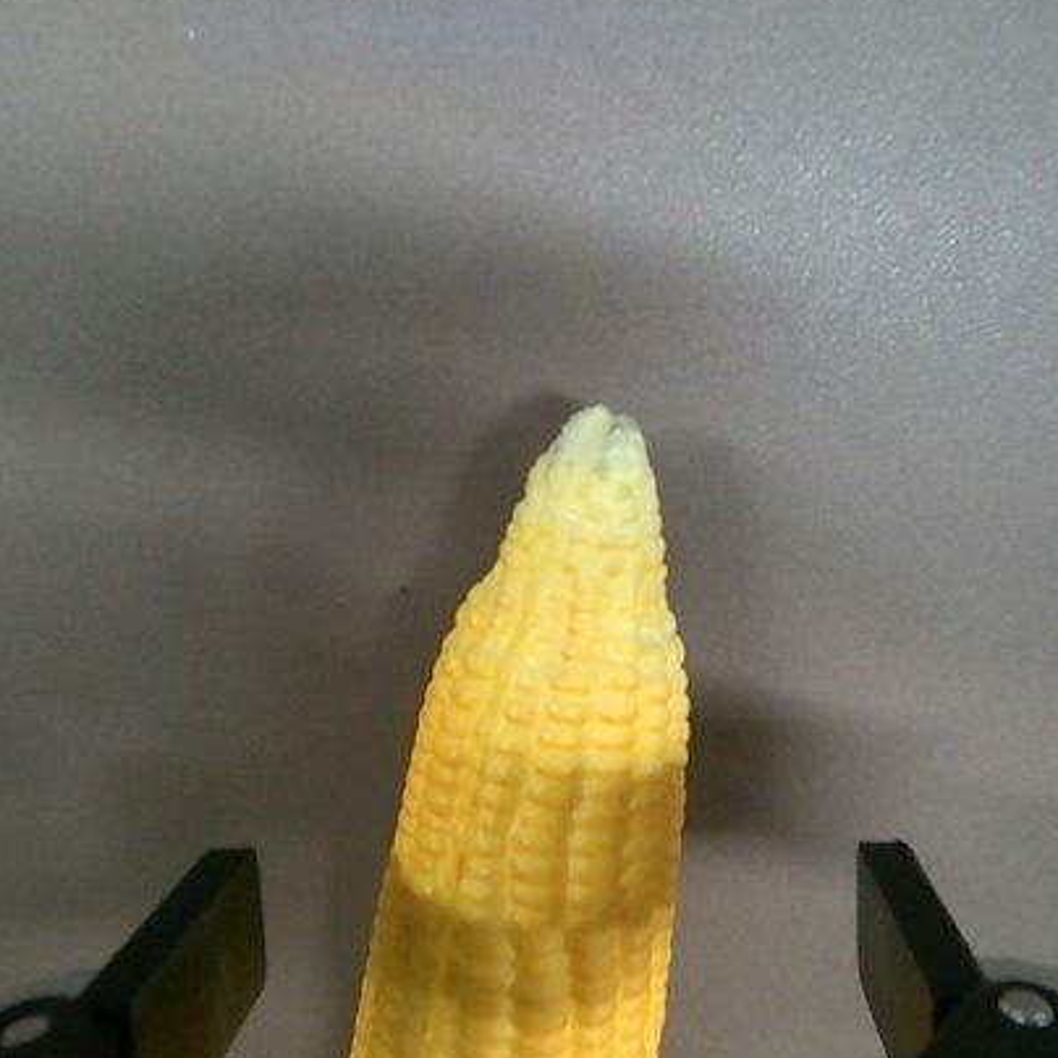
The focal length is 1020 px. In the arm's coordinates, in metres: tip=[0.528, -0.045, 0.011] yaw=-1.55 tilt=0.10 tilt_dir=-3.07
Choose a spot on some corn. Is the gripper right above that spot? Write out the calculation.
Corn: pixel (514, 983)
Where the gripper would land: (563, 857)
Offset right in the picture: about -0.005 m
Offset up in the picture: about 0.000 m
Picture right, in the arm's axes = (cos(yaw), sin(yaw)) = (cos(-1.55), sin(-1.55)) = (0.021, -1.000)
Picture up, in the arm's axes = (-sin(yaw), cos(yaw)) = (1.000, 0.021)
Move = offset right * picture right + offset up * picture up = -0.005 * (0.021, -1.000) + 0.000 * (1.000, 0.021) = (0.000, 0.005) m
Target = tip + move = (0.528, -0.045) + (0.000, 0.005) = (0.528, -0.040) m
Distance to move = sqrt(0.000^2 + 0.005^2) = 0.005 m
Lined up (within 0.02 m)? 0.005 < 0.02, so yes
